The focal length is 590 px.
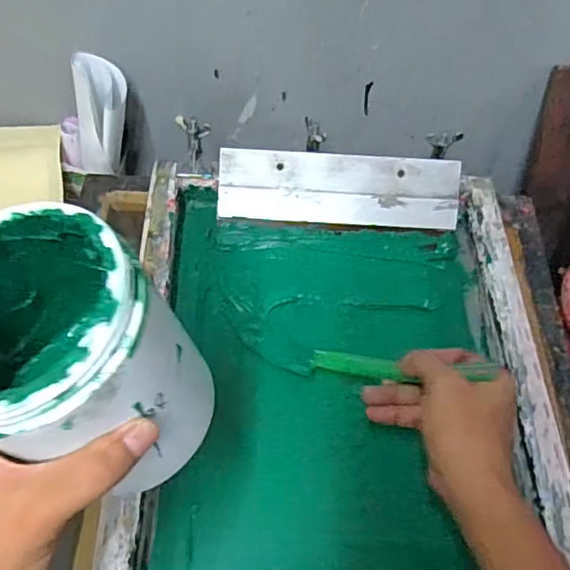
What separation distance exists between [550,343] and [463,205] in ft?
0.535

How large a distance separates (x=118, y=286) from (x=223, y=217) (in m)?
0.377

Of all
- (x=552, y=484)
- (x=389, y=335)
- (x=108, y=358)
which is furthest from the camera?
(x=389, y=335)

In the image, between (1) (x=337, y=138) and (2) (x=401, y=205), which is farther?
(1) (x=337, y=138)

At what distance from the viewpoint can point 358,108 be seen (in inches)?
28.39

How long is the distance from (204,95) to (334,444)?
1.481ft

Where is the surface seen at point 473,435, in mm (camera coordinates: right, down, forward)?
(122, 97, 382)

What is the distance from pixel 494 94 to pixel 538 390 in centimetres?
39.4

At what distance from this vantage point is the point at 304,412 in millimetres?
508

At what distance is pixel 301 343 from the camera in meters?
0.553

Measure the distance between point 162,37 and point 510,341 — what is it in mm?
528

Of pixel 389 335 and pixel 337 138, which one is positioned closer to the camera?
pixel 389 335

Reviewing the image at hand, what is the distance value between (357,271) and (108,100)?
348 mm

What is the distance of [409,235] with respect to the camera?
2.000 feet

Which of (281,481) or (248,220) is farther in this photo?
(248,220)

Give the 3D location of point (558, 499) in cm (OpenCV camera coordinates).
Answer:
(21.0, 16.4, 45.5)

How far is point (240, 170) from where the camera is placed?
59.5cm

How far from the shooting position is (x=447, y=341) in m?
0.569

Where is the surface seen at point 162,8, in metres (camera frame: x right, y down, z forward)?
(-0.148, -0.331, 0.704)

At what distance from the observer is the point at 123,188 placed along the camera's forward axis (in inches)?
25.78

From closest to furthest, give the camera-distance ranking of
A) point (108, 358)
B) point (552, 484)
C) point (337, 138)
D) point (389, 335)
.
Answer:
point (108, 358)
point (552, 484)
point (389, 335)
point (337, 138)

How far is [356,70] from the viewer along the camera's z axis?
0.687 m

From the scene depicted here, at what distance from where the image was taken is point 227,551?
45.0cm
